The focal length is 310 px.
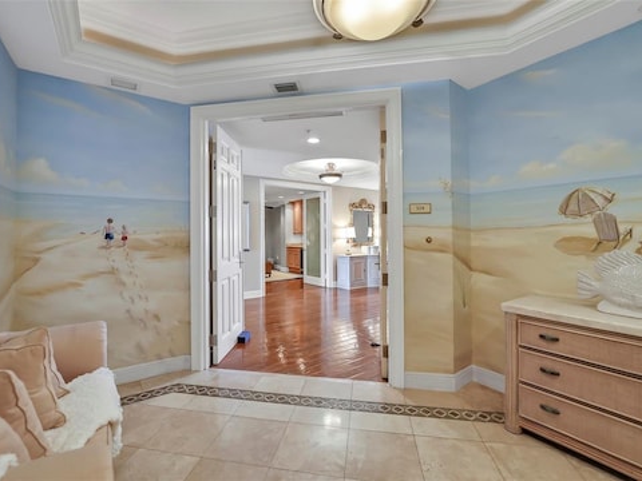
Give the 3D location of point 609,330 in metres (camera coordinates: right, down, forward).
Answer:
(1.50, 0.47, 1.69)

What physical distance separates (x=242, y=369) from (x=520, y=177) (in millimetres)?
2917

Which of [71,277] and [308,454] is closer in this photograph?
[308,454]

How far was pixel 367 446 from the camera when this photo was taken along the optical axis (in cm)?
189

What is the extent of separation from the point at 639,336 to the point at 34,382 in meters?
2.79

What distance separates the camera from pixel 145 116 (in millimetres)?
2742

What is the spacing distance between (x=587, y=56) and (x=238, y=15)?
2.45m

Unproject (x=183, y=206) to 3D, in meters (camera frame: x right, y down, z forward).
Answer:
(-1.29, -0.32, 2.88)

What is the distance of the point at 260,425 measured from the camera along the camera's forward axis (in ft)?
6.87

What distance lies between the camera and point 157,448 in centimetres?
183

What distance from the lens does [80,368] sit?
1.69 metres

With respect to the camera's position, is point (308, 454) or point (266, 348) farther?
point (266, 348)

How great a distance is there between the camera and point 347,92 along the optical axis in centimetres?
269

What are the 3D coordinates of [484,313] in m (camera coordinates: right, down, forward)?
(1.38, 0.62, 2.72)

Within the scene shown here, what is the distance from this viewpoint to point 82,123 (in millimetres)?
2506

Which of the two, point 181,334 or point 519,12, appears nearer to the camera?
point 519,12

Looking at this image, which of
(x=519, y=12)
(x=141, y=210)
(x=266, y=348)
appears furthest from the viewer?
(x=266, y=348)

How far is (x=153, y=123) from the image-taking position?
277 centimetres

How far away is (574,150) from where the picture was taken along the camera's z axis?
2270 mm

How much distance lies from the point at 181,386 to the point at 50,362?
4.35 feet

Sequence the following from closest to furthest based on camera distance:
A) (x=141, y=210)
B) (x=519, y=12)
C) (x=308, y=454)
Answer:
(x=308, y=454) < (x=519, y=12) < (x=141, y=210)

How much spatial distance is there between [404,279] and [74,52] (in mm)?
3014

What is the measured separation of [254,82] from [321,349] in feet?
9.07
